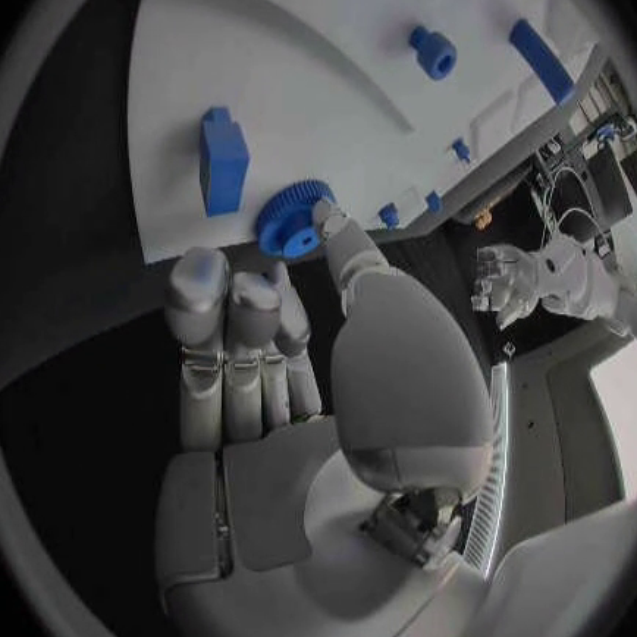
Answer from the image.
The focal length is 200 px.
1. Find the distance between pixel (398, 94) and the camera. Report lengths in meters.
I'd say 0.071 m.
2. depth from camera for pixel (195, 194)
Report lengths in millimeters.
76 mm or so.
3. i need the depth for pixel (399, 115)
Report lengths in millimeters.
I'd estimate 86 mm.
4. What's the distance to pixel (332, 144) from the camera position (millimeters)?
Around 92 mm.
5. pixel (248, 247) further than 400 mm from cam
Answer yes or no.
No
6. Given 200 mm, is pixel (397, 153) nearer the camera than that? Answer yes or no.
Yes
